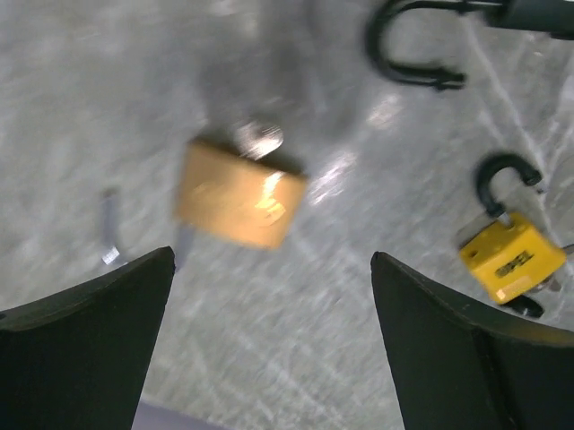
- gripper lateral delta to the yellow padlock at (514, 261): 6 inches to the right.
- the yellow padlock at (514, 261) z distance from camera: 8 inches.
